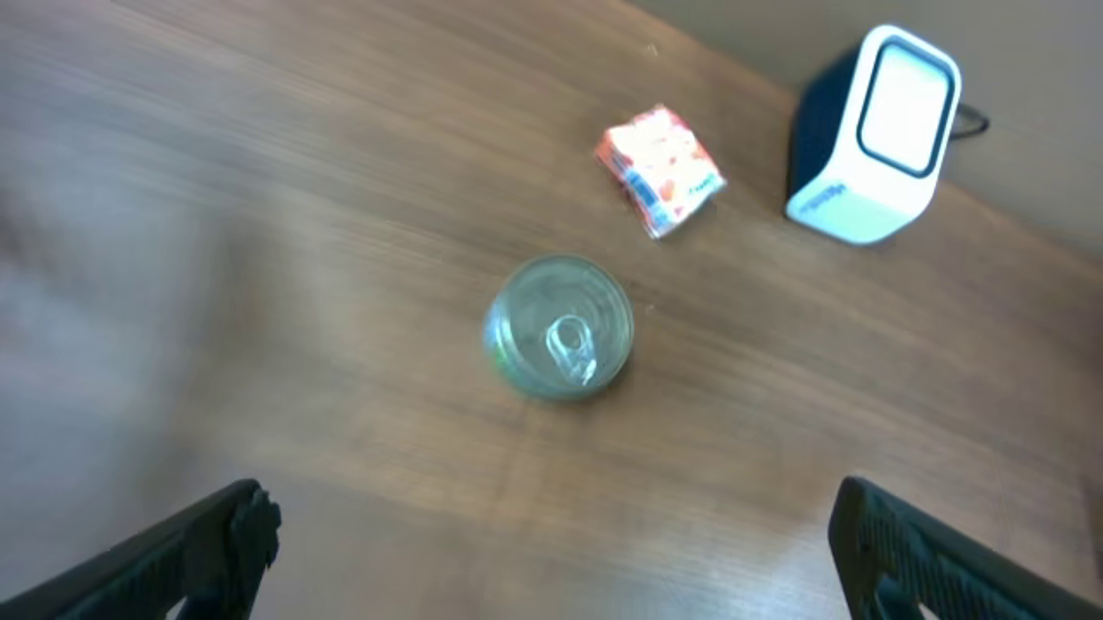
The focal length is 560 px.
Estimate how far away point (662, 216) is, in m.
0.354
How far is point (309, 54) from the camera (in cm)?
31.9
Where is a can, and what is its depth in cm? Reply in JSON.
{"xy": [560, 326], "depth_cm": 29.4}
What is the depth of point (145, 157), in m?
0.274
